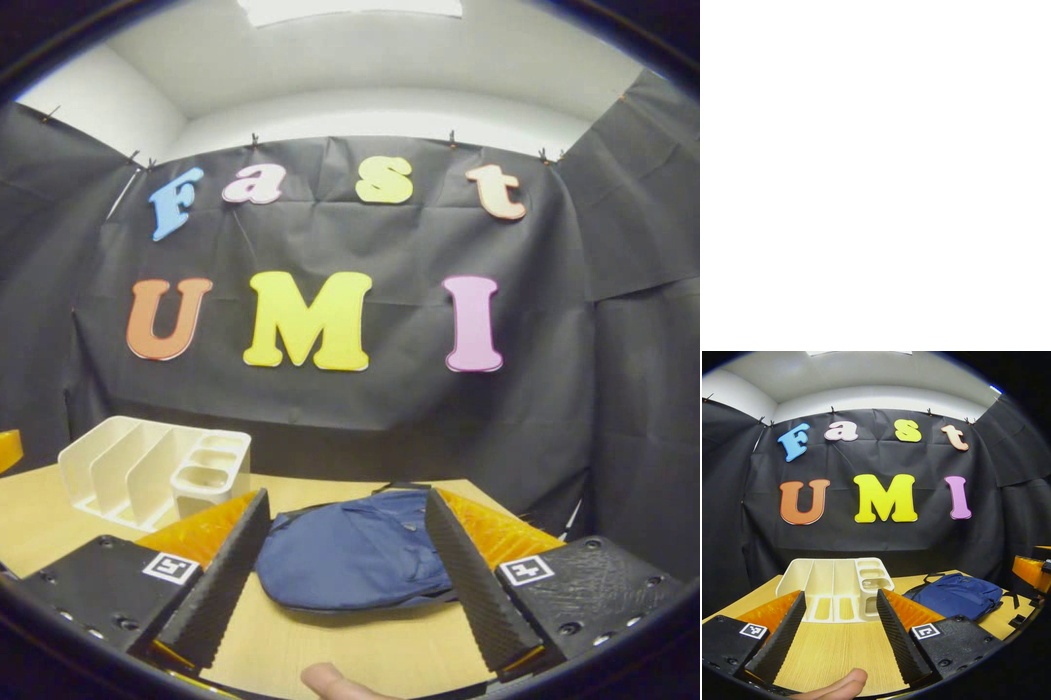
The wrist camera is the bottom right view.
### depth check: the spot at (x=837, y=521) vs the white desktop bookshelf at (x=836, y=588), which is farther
The spot at (x=837, y=521).

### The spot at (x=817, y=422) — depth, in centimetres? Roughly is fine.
78 centimetres.

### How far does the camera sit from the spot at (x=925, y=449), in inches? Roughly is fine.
33 inches.

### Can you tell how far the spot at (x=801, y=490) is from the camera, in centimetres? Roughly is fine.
75 centimetres.

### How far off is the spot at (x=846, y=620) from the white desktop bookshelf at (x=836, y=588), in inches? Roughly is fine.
8 inches.

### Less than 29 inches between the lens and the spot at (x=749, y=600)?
Yes.

